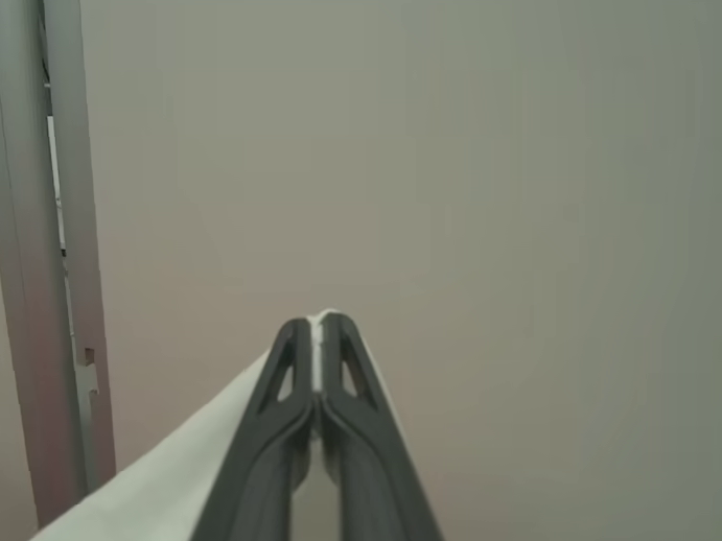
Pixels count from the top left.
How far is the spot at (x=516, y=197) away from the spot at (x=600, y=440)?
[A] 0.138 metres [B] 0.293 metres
A
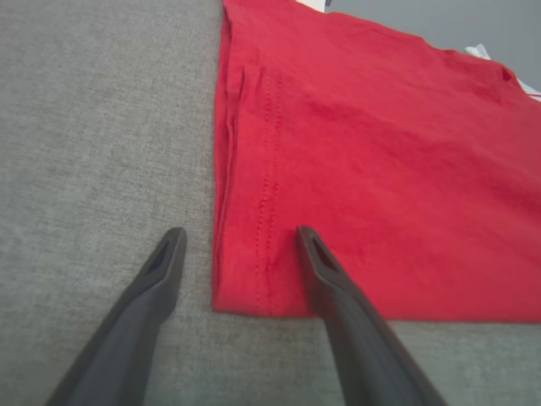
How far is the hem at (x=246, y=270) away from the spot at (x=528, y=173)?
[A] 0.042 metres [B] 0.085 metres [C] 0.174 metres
C
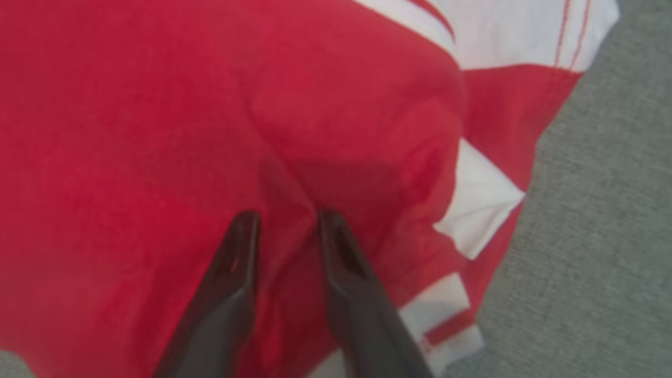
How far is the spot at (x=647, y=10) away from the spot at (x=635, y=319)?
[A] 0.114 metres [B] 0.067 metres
A
